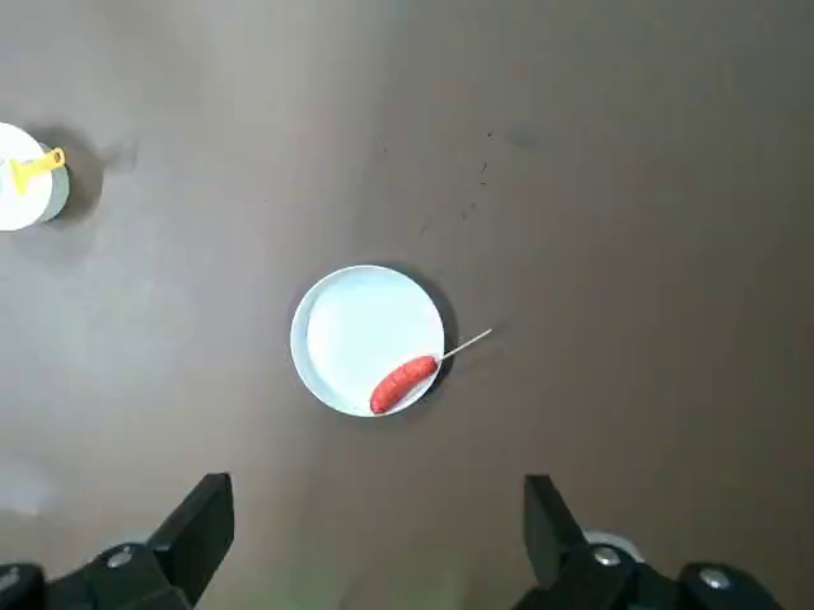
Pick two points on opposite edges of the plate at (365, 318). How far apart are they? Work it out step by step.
Physical size ≈ 18.1 cm
Opposite edges: (309, 388), (415, 282)
Size in the image = √((415 - 309)² + (388 - 282)²) = 150 px
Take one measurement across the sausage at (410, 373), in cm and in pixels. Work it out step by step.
Physical size ≈ 9.5 cm
Opposite edges: (370, 407), (432, 356)
Size in the image = √((432 - 370)² + (407 - 356)²) = 80 px
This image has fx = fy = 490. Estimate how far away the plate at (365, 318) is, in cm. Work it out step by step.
Distance from the camera = focal length × physical size / size in the image = 490 × 18.1 / 150 = 59.1 cm
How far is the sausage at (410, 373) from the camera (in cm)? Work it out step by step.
Distance from the camera = focal length × physical size / size in the image = 490 × 9.5 / 80 = 58.2 cm
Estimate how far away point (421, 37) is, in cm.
55.6
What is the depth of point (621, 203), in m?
0.569
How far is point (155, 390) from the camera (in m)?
0.620
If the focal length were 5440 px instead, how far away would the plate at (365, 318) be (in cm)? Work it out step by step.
Distance from the camera = focal length × physical size / size in the image = 5440 × 18.1 / 150 = 656.4 cm
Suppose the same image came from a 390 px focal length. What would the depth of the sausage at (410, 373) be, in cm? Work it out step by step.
Distance from the camera = focal length × physical size / size in the image = 390 × 9.5 / 80 = 46.3 cm
